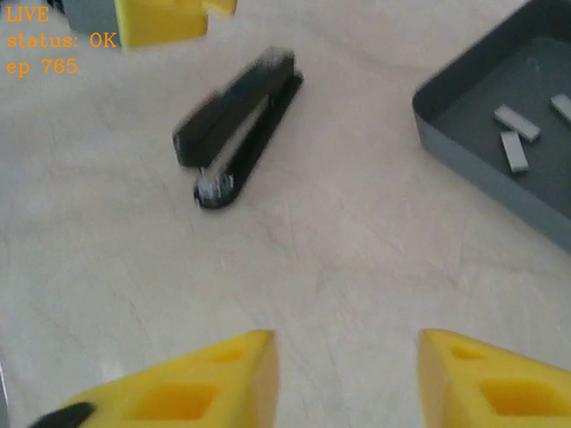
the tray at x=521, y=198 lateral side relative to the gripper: right
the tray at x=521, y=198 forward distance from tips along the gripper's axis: 19.2 centimetres
